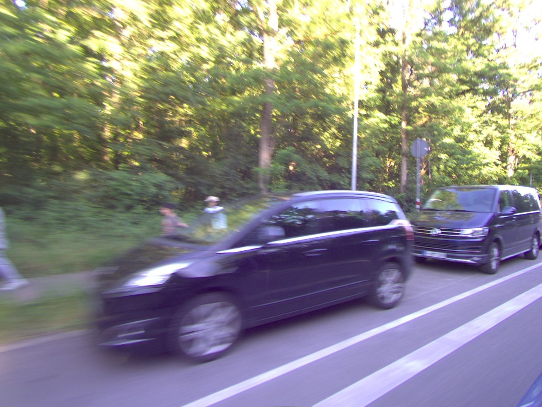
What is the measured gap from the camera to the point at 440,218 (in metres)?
7.35

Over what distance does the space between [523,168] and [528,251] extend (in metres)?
24.0

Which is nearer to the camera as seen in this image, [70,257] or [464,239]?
[464,239]

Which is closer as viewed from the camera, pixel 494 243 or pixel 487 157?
pixel 494 243

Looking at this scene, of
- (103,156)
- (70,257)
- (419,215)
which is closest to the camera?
(70,257)

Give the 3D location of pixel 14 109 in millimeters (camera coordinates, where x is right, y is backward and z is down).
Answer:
(-6175, -8398, -2178)

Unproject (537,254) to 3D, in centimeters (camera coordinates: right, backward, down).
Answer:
(721, -877, 132)

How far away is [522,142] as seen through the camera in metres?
28.0

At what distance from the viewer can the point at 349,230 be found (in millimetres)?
4366

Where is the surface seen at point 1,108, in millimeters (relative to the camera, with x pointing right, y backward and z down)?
(-6566, -8524, -2243)

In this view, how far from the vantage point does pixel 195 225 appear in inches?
170

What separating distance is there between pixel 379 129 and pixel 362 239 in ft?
42.5

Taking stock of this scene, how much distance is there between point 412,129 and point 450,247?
43.3ft

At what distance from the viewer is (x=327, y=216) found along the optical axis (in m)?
4.18

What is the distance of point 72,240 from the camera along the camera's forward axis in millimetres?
8275

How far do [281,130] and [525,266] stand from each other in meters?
10.5

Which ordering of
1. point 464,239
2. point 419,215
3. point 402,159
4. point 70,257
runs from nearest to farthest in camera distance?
point 464,239 < point 70,257 < point 419,215 < point 402,159

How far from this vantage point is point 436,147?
64.5ft

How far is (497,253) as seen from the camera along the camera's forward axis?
6933 mm

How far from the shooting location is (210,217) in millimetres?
4693

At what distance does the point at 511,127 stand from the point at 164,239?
3219 centimetres

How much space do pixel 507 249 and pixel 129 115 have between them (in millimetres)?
10949

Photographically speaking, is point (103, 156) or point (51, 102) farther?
point (103, 156)
